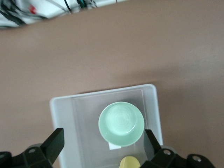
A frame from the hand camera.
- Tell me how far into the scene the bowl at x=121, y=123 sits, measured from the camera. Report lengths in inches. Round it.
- 16 in
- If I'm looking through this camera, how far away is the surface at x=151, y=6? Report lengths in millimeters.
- 388 mm
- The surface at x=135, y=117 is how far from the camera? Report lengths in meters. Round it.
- 0.40 m
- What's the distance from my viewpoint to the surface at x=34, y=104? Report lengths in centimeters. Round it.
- 42 cm
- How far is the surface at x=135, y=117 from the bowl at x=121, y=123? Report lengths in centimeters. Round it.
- 5 cm
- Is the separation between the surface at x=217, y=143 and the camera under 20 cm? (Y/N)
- N
